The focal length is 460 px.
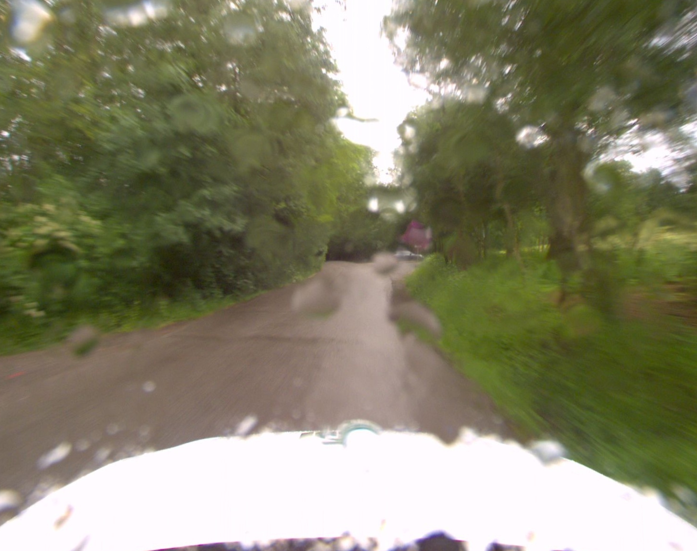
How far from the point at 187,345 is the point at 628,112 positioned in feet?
25.3

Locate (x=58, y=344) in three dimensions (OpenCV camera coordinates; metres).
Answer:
(-6.31, 1.46, 9.84)

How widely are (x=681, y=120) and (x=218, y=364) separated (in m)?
8.21

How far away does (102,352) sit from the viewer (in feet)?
28.4

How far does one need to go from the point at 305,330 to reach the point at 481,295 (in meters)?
4.28

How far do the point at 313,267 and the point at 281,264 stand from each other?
11.8 metres

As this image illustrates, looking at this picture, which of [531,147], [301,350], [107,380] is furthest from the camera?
[531,147]

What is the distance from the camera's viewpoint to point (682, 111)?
7.05 meters

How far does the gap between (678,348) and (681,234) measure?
8.29 ft

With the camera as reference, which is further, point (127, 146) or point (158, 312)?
point (158, 312)

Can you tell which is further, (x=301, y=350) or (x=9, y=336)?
(x=9, y=336)

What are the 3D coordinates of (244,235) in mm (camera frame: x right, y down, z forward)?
(-3662, -1374, 15817)

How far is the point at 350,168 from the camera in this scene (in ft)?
99.0

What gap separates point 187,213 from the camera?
11797 millimetres

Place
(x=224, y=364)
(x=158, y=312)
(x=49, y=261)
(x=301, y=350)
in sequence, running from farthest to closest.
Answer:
(x=158, y=312) → (x=49, y=261) → (x=301, y=350) → (x=224, y=364)

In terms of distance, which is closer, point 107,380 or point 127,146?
point 107,380

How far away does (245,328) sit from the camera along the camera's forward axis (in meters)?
10.6

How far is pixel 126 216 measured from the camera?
11.5 metres

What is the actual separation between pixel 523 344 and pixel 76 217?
975 cm

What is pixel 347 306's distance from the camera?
14.6 meters

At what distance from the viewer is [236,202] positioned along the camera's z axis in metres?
14.7

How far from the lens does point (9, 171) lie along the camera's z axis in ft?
33.5

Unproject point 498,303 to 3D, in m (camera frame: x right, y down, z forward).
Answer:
(3.15, 0.57, 10.04)
